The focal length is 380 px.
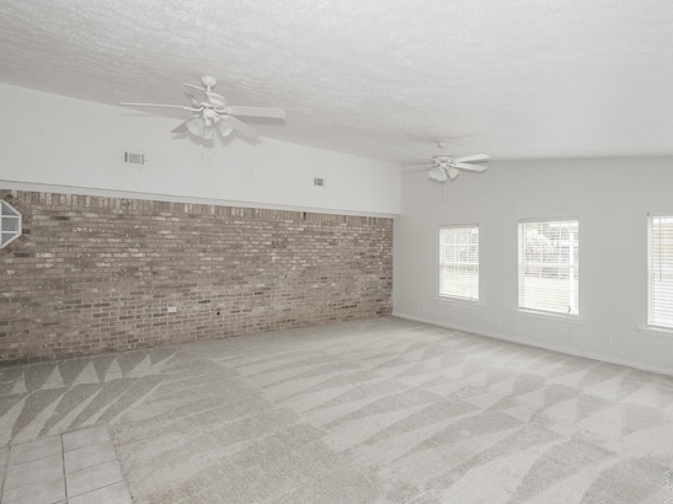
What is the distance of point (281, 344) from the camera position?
19.8ft

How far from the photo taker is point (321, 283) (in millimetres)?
7640

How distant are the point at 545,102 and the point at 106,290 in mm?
5879

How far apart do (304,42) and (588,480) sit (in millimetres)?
3770

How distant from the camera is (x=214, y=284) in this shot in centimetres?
635

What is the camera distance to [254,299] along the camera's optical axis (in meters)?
6.78

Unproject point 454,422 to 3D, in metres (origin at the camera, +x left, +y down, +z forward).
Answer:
(-1.07, 1.54, 3.45)

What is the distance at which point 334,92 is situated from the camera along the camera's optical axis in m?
3.98

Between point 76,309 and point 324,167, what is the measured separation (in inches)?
178

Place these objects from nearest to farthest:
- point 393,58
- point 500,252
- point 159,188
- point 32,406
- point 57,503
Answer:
1. point 57,503
2. point 393,58
3. point 32,406
4. point 159,188
5. point 500,252

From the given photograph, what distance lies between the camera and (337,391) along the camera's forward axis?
13.6ft

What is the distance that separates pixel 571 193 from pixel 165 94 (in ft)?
18.6

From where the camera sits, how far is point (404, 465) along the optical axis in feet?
9.13

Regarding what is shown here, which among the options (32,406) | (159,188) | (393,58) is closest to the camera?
(393,58)

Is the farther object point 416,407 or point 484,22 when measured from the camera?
point 416,407

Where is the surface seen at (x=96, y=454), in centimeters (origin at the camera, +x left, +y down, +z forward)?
(181, 153, 291)

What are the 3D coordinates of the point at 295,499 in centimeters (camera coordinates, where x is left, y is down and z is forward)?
(25, 156, 242)

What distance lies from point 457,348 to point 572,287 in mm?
1947

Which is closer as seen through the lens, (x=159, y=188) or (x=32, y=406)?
(x=32, y=406)

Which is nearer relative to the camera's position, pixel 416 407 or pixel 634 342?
pixel 416 407

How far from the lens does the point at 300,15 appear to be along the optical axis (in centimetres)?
258

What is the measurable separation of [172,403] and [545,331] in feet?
17.6

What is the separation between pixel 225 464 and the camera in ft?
9.15
